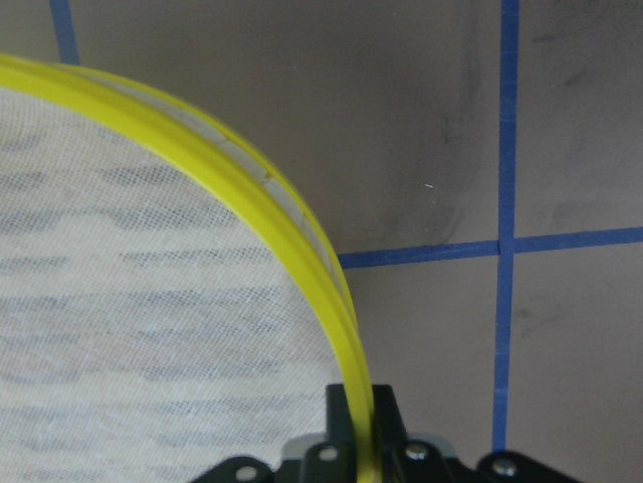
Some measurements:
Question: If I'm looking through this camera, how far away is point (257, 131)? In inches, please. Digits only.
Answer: 10.4

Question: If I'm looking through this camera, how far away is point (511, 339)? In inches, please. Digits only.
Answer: 12.1

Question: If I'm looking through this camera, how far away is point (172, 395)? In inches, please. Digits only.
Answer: 6.4

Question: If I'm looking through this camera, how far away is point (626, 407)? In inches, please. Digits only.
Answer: 12.8

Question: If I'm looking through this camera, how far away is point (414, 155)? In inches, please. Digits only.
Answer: 10.7

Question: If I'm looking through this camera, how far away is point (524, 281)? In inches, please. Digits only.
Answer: 11.7

